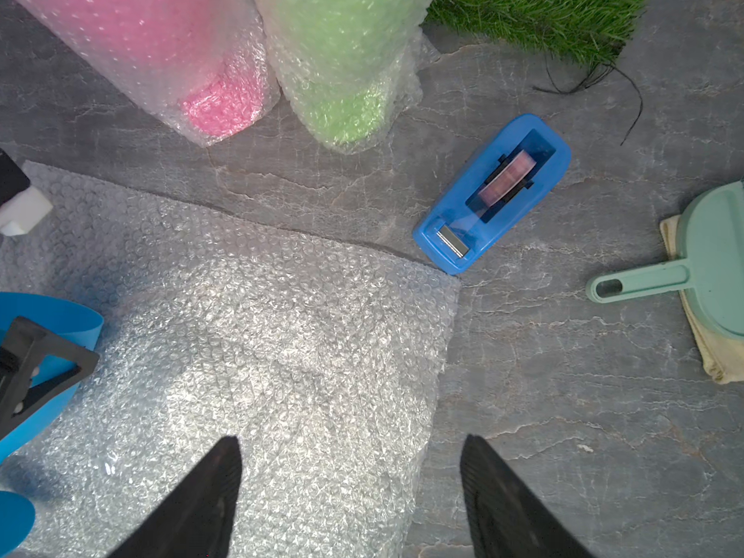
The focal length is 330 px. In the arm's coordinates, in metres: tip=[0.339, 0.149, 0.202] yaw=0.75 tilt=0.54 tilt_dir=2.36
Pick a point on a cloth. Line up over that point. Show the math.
Cloth: at (734, 359)
Going straight down, the gripper lands at: (355, 352)
Error right in the picture: about 0.307 m
Error up in the picture: about -0.003 m
Picture right, in the arm's axes = (cos(yaw), sin(yaw)) = (cos(0.75), sin(0.75)) = (0.732, 0.682)
Picture up, in the arm's axes = (-sin(yaw), cos(yaw)) = (-0.682, 0.732)
Move = error right * picture right + error up * picture up = 0.307 * (0.732, 0.682) + (-0.003) * (-0.682, 0.732) = (0.227, 0.207) m
New position = tip + move = (0.339, 0.149) + (0.227, 0.207) = (0.566, 0.356) m
Length of the move = sqrt(0.227^2 + 0.207^2) = 0.307 m
Lined up before the move (within 0.02 m)? 0.307 >= 0.02, so no
